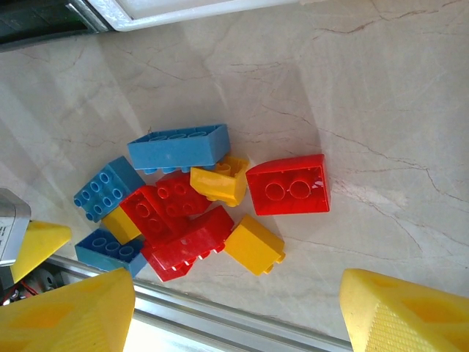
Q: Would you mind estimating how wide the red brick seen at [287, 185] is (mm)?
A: I'd say 47 mm.
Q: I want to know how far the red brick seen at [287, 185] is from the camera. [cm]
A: It's 18.1 cm away.
